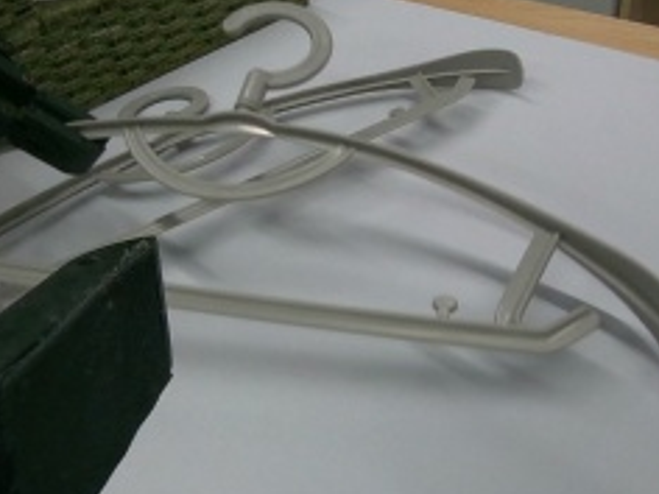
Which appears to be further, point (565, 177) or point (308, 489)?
point (565, 177)

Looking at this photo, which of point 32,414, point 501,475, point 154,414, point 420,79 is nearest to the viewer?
point 32,414

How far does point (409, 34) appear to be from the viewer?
1.592ft

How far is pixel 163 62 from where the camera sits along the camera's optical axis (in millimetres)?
493

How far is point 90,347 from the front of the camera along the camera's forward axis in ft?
0.248

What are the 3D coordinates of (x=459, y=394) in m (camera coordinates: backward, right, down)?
(-0.240, 0.052, 0.059)

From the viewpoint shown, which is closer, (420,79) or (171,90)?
(420,79)

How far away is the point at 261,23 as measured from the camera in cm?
53.3

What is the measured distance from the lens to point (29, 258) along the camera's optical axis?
350 millimetres

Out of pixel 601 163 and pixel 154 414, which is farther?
pixel 601 163

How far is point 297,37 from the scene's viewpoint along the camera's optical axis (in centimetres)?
51.2

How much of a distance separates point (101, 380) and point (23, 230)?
33.0 centimetres

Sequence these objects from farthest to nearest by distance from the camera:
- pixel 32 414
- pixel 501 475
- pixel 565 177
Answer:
pixel 565 177, pixel 501 475, pixel 32 414

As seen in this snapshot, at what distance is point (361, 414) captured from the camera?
24.2 centimetres

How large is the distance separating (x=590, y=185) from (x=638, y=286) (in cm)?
8.8

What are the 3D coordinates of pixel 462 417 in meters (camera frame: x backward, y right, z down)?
(-0.232, 0.051, 0.065)

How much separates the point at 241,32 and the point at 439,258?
329 millimetres

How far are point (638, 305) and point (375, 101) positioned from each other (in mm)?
233

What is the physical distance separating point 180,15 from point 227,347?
31.6 cm

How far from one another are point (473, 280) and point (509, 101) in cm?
16.2

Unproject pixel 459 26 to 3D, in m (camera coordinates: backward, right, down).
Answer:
(-0.483, 0.107, -0.182)

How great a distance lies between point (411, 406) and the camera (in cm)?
24.1

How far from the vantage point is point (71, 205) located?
38.1cm
